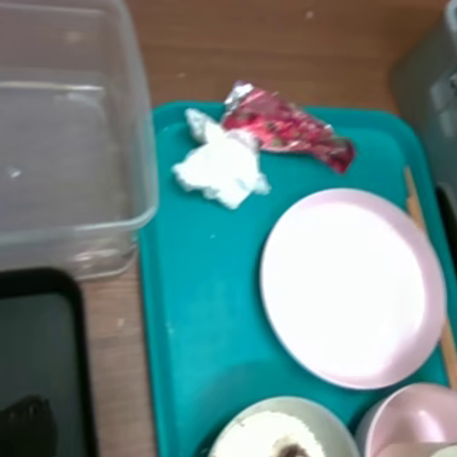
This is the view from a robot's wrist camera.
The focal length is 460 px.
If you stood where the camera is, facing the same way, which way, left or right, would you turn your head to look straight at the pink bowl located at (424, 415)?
right
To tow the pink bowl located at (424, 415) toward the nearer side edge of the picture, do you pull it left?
no
